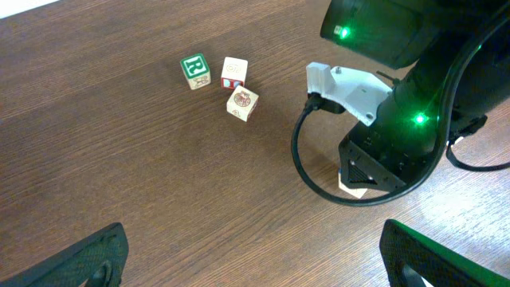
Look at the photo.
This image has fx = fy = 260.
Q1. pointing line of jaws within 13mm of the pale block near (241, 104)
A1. No.

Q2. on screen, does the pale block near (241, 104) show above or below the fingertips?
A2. The pale block near (241, 104) appears above the fingertips in the picture.

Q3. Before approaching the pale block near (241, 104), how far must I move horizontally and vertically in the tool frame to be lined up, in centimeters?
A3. The alignment correction needed for the pale block near (241, 104) in the gripper's own frame is 1.7cm to the left and 2.5cm down.

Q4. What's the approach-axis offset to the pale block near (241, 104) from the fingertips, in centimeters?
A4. Ignoring sideways offset, the pale block near (241, 104) is ahead of the fingertips along the gripper's pointing direction by 24.0cm.

